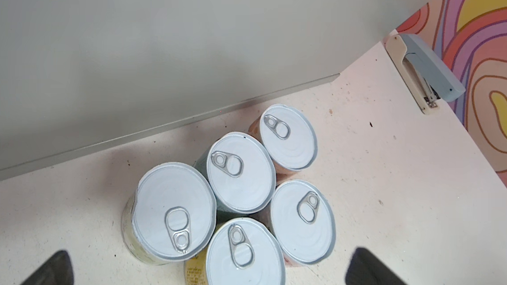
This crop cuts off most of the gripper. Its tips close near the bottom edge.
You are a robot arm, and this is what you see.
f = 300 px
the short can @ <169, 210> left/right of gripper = Left
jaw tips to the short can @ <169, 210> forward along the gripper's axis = 0.12 m
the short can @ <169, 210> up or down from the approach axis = Down
